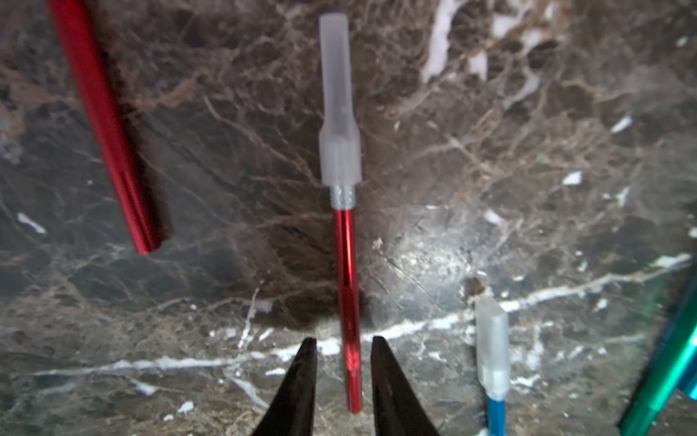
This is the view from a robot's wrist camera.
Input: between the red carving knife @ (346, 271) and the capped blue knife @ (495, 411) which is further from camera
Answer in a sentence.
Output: The capped blue knife is further.
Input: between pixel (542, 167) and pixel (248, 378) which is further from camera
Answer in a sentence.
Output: Pixel (248, 378) is further.
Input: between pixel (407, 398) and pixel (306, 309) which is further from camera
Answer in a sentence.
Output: Pixel (306, 309) is further.
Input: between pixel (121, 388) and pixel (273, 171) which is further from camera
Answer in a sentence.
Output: Pixel (121, 388) is further.
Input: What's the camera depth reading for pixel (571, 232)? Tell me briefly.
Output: Looks like 0.093 meters.
